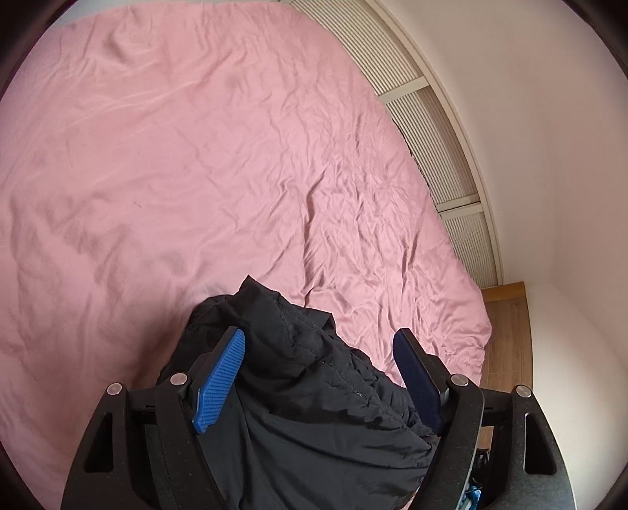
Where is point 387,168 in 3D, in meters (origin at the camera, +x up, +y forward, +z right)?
(0.316, 0.706, 0.219)

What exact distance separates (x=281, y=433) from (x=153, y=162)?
30.4 centimetres

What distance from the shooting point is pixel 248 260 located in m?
0.305

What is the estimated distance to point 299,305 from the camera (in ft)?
1.239

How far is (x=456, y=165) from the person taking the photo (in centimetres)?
105.3

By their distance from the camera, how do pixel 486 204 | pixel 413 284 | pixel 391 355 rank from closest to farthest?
pixel 391 355 < pixel 413 284 < pixel 486 204

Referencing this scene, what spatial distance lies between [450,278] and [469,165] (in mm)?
599

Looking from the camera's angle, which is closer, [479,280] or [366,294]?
[366,294]

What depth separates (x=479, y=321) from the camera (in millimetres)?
1064

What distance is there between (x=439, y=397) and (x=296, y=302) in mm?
315

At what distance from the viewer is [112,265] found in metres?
0.171

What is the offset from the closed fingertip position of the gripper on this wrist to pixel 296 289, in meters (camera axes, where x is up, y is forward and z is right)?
(0.000, 0.242, -0.034)

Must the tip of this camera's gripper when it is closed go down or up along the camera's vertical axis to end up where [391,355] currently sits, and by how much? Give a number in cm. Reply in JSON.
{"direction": "down", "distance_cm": 18.8}

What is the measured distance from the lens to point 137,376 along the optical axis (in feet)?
0.578

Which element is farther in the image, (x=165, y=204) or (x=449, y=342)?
(x=449, y=342)

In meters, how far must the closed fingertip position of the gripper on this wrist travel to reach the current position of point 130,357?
0.199

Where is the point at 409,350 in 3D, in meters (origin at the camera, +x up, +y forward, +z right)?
(-0.036, 0.094, 0.039)

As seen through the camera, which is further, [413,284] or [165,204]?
[413,284]

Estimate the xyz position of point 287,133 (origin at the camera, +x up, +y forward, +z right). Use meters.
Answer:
(0.246, 0.395, -0.057)

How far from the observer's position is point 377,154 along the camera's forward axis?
0.681m

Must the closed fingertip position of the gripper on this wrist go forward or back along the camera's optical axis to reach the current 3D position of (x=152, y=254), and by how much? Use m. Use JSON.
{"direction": "forward", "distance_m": 0.075}

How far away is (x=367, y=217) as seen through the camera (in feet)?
1.835

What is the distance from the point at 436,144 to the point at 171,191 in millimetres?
1225

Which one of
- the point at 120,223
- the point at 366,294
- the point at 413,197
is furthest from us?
the point at 413,197

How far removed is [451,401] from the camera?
0.064 metres

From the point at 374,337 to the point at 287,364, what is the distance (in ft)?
1.291

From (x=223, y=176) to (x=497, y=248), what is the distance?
1.591 metres
